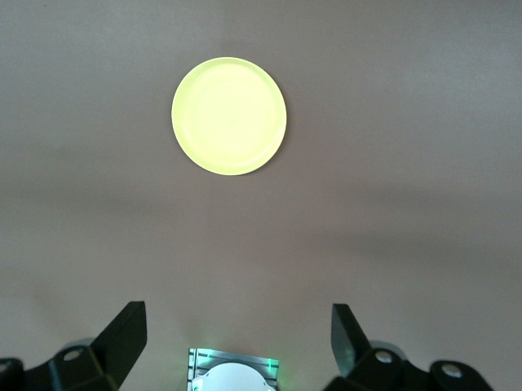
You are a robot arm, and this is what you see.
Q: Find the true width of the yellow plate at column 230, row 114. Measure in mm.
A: About 186 mm across.
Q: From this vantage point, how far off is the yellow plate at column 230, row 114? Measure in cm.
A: That's 51.5 cm.
